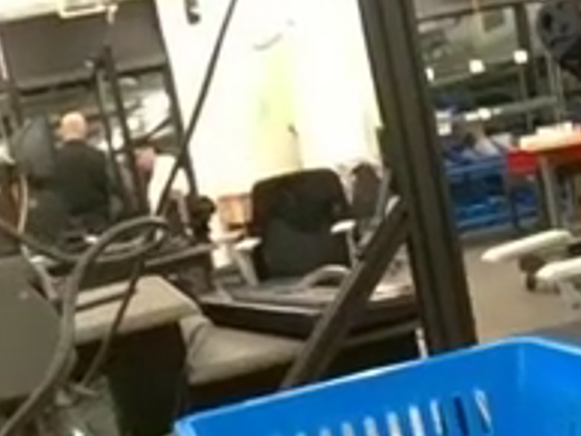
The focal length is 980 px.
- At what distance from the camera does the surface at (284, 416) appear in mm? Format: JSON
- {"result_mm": 276}
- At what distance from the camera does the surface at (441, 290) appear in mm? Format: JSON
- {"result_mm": 789}
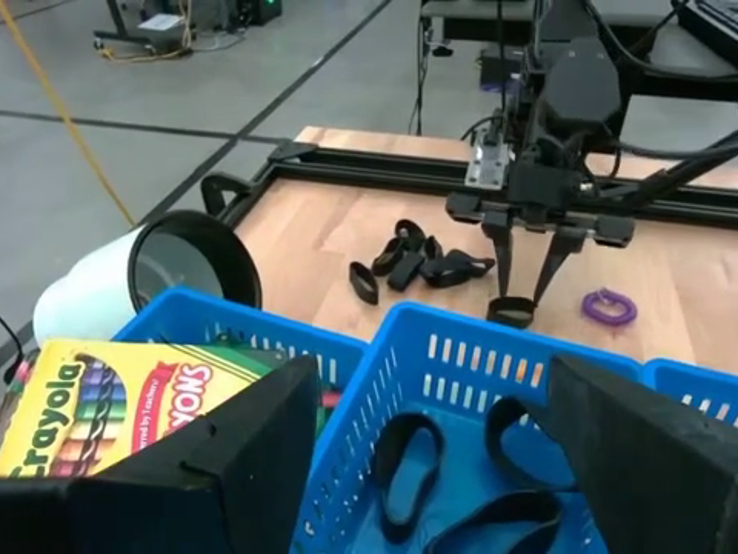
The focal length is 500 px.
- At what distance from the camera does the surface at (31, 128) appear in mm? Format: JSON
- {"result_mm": 2976}
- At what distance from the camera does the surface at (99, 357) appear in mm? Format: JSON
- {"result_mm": 205}
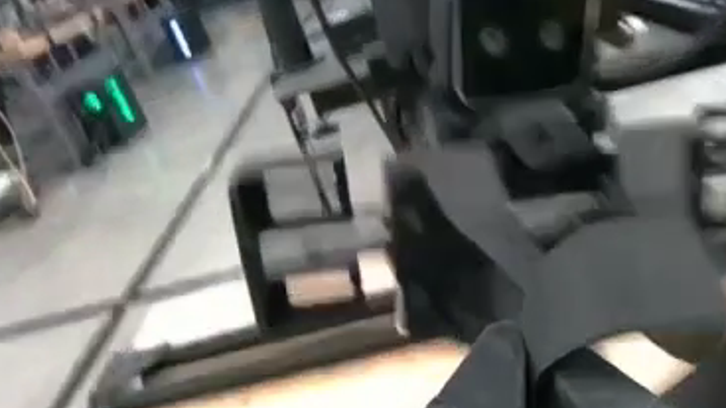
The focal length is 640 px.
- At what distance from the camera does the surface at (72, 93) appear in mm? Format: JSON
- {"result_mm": 4483}
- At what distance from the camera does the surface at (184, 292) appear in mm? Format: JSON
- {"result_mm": 2587}
